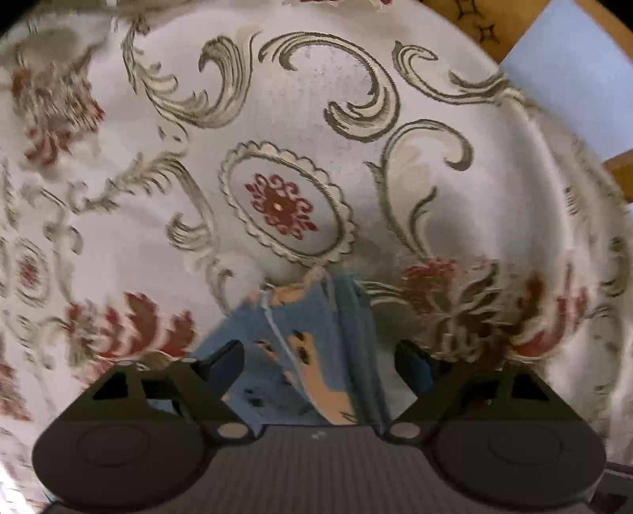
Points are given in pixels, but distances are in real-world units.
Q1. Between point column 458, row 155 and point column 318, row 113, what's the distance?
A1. 69 millimetres.

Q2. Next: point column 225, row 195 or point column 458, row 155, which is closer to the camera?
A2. Point column 458, row 155.

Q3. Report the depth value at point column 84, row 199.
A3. 192 millimetres.

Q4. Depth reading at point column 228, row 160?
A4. 151 millimetres.

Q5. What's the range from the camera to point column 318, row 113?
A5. 126 millimetres.

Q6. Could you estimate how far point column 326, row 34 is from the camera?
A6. 111 millimetres.

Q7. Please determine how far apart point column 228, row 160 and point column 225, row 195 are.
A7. 23 millimetres.

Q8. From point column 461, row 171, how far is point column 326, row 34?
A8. 96 millimetres.

